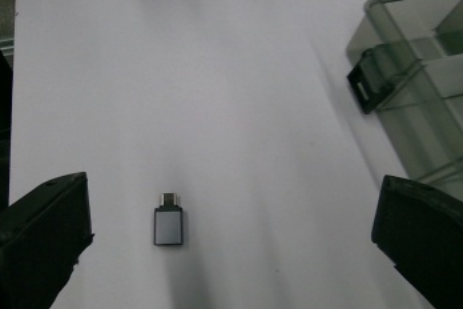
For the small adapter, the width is 1.4 centimeters.
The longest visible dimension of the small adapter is 2.6 centimeters.
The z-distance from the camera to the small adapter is 14.5 centimeters.
